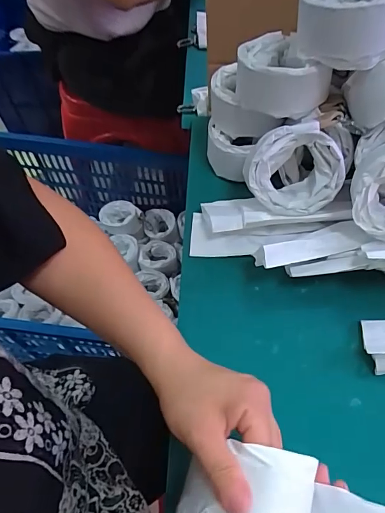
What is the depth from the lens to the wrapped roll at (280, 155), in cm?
42.8
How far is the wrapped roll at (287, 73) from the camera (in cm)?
41.6
